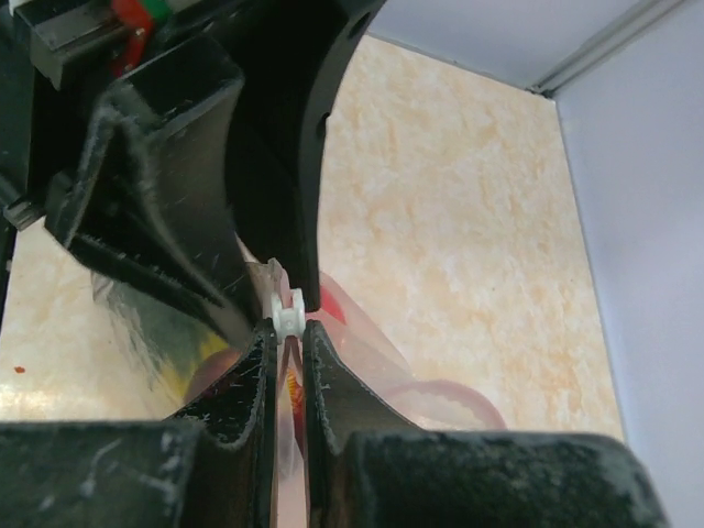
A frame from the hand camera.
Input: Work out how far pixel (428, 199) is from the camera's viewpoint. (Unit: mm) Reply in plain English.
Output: Looking through the camera, pixel (428, 199) is about 590 millimetres away.
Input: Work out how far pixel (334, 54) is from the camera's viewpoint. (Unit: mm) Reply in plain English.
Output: Looking through the camera, pixel (334, 54) is about 107 millimetres away.
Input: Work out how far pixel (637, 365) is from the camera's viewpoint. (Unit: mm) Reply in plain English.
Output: Looking through the camera, pixel (637, 365) is about 665 millimetres away.
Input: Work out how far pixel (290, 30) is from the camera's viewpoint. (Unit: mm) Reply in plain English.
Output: Looking through the camera, pixel (290, 30) is about 103 millimetres away.
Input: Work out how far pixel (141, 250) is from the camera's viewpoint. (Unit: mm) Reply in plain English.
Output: Looking through the camera, pixel (141, 250) is about 139 millimetres away.
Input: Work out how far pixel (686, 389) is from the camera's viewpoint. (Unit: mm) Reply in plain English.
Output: Looking through the camera, pixel (686, 389) is about 612 millimetres away.
